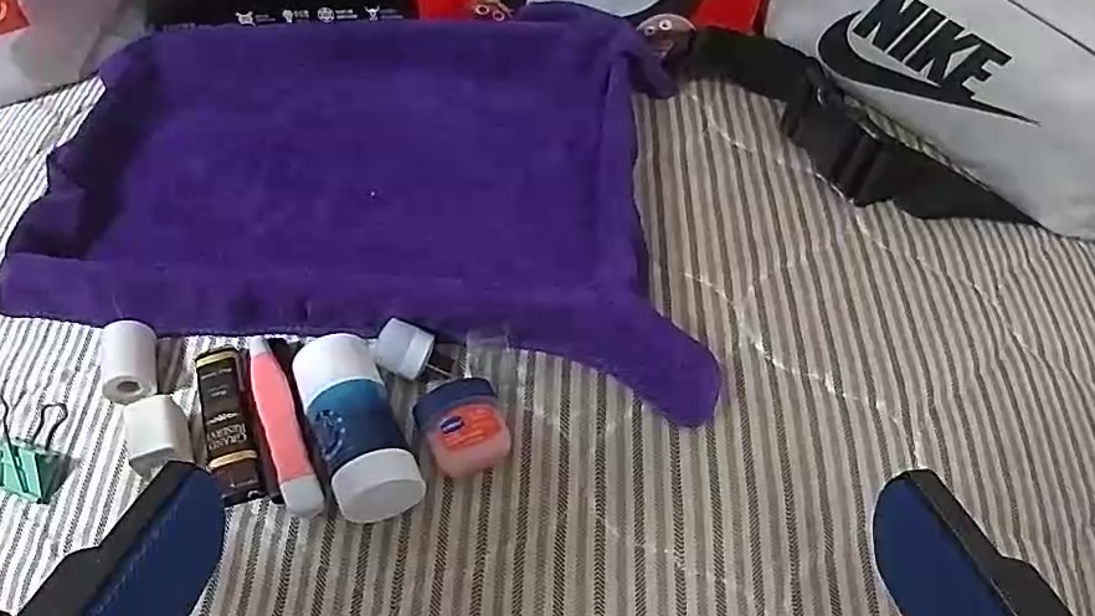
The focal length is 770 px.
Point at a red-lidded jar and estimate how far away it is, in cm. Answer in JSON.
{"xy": [462, 427], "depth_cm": 30.7}
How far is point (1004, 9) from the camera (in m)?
0.347
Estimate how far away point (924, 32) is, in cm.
38.7
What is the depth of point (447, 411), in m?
0.311
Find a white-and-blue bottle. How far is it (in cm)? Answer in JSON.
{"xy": [350, 421], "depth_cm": 29.1}
